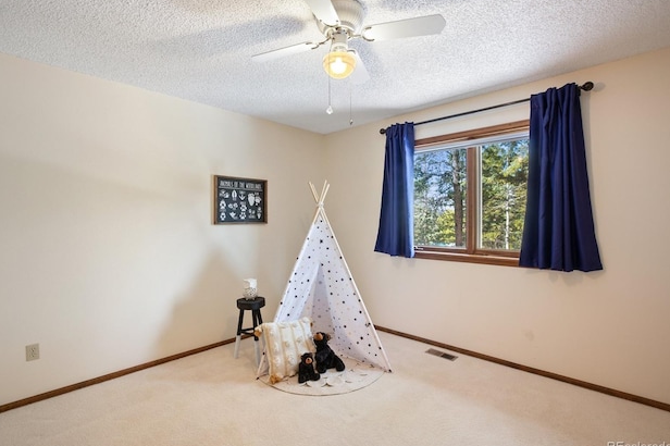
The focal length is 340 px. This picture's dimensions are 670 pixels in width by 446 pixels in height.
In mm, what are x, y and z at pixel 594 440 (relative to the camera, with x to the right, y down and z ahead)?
(1498, 1254, 1977)

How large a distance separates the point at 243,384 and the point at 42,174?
2128 mm

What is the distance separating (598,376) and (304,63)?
10.4 ft

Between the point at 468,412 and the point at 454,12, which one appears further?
the point at 468,412

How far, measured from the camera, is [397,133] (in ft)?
11.7

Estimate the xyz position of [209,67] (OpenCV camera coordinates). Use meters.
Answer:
(-0.94, -1.16, 2.52)

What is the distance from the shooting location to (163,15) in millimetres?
1860

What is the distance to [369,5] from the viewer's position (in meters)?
1.80

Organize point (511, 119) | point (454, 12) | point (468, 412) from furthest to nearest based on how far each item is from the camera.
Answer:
point (511, 119), point (468, 412), point (454, 12)

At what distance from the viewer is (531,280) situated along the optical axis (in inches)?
112

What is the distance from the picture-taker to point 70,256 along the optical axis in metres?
2.53

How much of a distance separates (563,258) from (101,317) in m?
3.62

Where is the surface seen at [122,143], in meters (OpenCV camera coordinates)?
(-1.77, -0.67, 2.79)

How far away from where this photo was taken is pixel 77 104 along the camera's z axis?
2.56m

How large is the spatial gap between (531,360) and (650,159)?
174 centimetres

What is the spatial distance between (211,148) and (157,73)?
2.95 feet

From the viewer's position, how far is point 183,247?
10.5ft

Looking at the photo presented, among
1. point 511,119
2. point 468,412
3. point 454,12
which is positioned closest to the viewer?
point 454,12

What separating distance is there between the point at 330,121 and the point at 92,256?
2667 mm

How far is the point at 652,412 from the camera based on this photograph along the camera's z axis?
2243mm

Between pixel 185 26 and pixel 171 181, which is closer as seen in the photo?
pixel 185 26

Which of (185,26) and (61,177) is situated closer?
(185,26)

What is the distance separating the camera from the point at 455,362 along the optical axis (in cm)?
303
